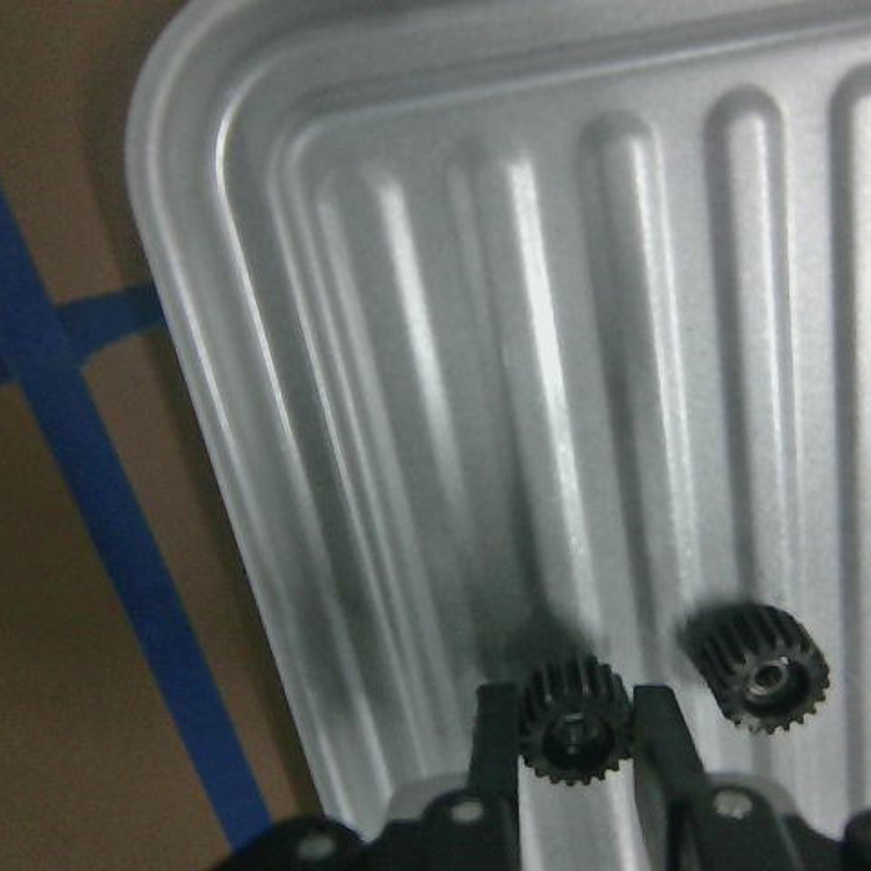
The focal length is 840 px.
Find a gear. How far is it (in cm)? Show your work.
Position in the image: (574, 703)
Edges: (576, 659), (576, 782)
Size in pixels = 782 − 659 = 123 px
Real size ≈ 2.1 cm
Distance = focal length × real size / size in pixels = 840 × 2.1 / 123 = 14.3 cm
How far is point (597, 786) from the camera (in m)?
0.171
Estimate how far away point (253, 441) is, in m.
0.133
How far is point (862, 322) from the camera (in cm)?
14.4
